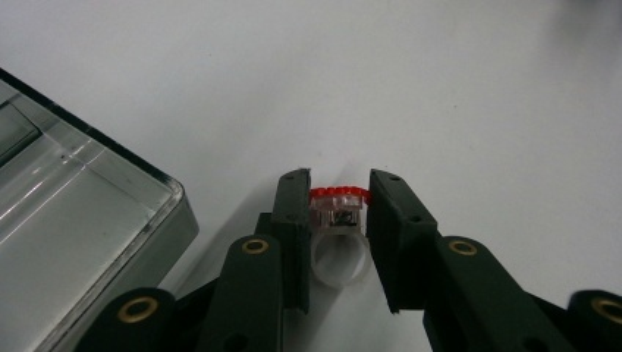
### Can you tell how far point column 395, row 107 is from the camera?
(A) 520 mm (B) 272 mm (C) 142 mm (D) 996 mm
C

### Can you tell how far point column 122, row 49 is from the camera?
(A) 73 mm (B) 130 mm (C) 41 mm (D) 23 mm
B

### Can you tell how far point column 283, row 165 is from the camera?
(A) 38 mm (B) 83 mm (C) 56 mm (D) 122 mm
D

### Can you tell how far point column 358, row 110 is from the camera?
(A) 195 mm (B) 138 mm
B

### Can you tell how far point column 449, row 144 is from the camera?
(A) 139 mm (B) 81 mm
A

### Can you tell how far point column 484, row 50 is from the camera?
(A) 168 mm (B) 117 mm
A

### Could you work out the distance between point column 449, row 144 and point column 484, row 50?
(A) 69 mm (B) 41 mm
A

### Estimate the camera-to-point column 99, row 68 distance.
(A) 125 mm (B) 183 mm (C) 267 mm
A

